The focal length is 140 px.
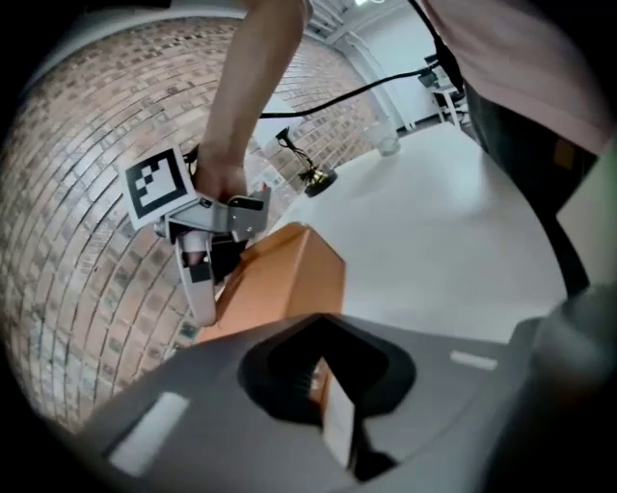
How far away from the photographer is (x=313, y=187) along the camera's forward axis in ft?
1.379

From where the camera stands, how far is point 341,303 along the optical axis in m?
0.136

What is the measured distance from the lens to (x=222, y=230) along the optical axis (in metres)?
0.127
